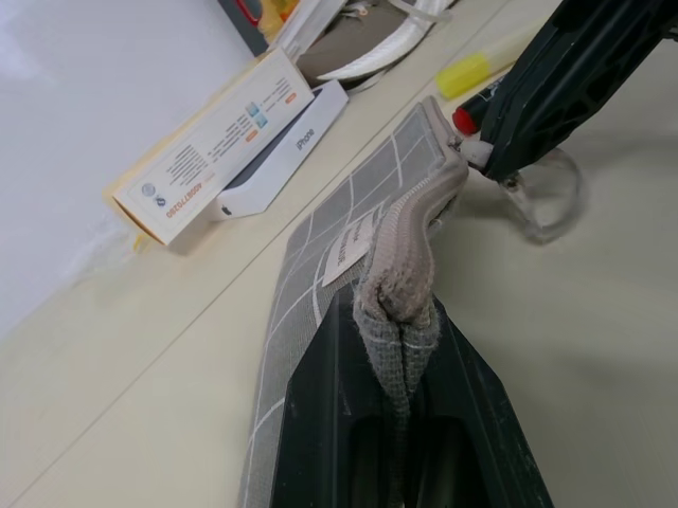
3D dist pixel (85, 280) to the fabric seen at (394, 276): 57.9 cm
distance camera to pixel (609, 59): 12.1 cm
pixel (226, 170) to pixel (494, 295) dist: 29.3 cm
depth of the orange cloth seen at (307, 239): orange cloth not visible
